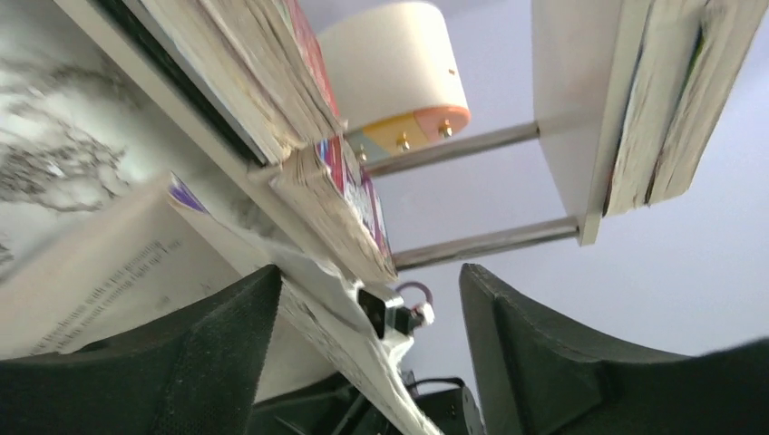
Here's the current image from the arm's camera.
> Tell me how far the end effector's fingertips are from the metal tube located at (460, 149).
The distance separating the metal tube located at (460, 149) from the fingertips is 0.429 m.
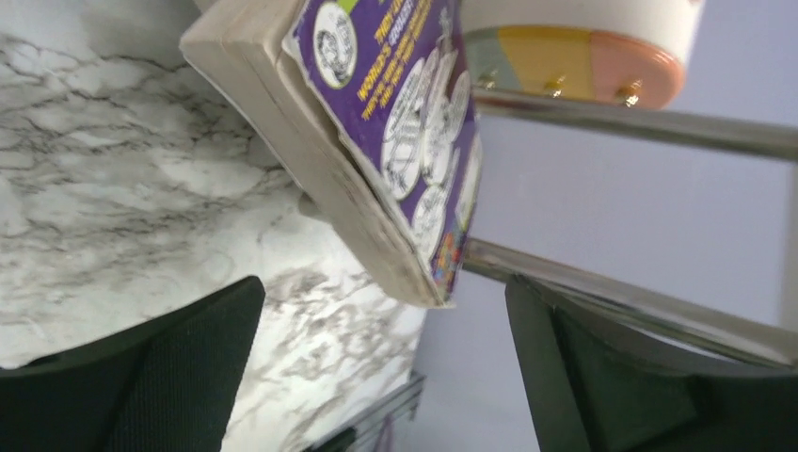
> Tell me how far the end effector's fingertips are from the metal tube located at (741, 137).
The distance separating the metal tube located at (741, 137) from the fingertips is 0.295 m.
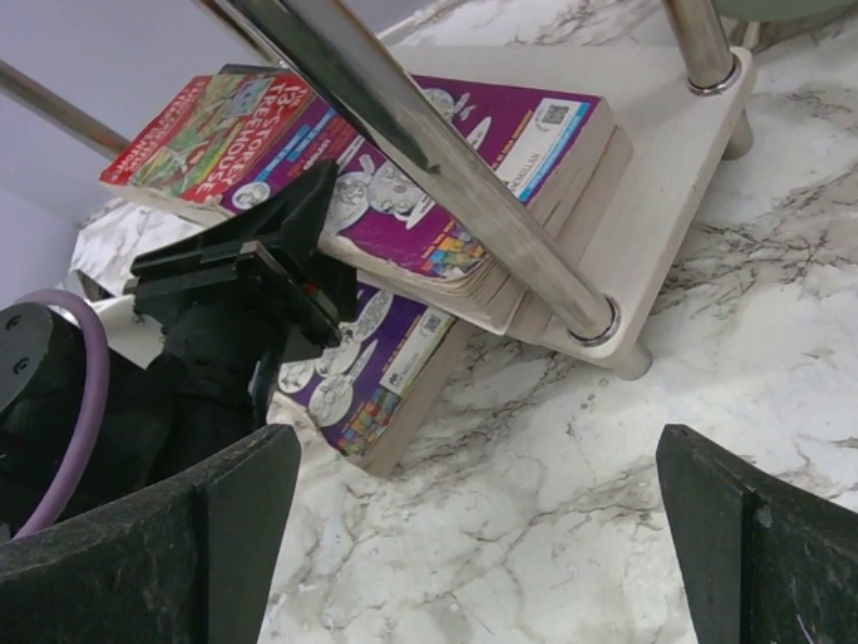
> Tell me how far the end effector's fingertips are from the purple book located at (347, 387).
The distance separating the purple book located at (347, 387) from the fingertips is 0.347 m.
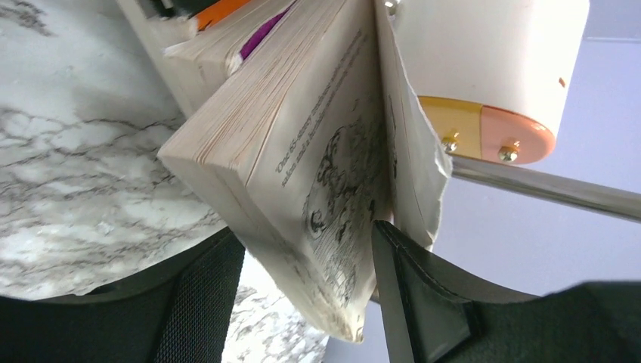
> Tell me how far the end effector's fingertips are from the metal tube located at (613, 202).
The distance separating the metal tube located at (613, 202) from the fingertips is 0.286 m.
